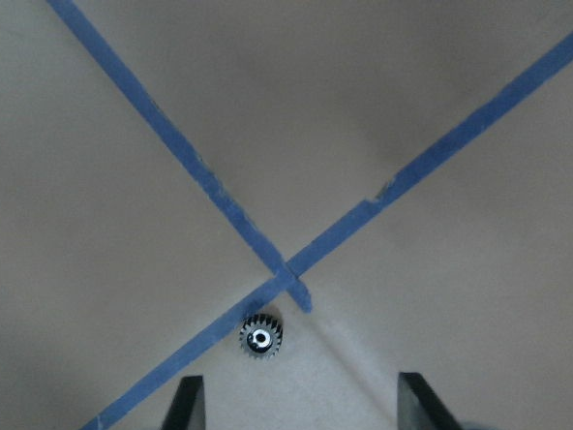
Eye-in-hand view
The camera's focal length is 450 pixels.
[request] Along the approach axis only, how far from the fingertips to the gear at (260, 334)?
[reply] 2.9 inches
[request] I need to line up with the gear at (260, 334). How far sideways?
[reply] Left: 0.6 inches
